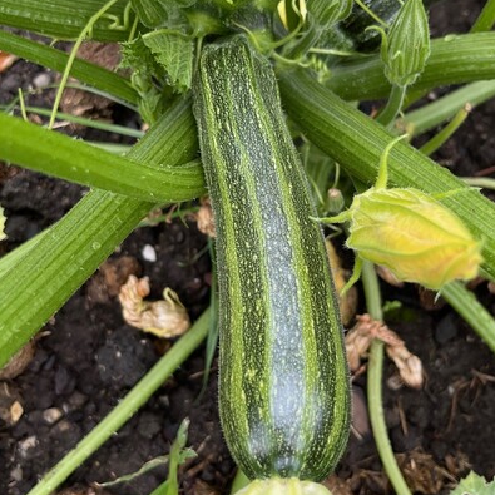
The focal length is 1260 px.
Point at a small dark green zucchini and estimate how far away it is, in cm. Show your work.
Pixel: (270, 277)
Opposite edges: (232, 40), (300, 476)
Apparent span = sqrt((300 - 232)^2 + (476 - 40)^2) = 441 px
Physical span ≈ 17.1 cm
Distance from the camera = focal length * physical span / apparent span = 1260 * 17.1 / 441 = 48.9 cm
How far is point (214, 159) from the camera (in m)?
0.507
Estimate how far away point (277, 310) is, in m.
0.479
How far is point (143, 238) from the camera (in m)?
0.658
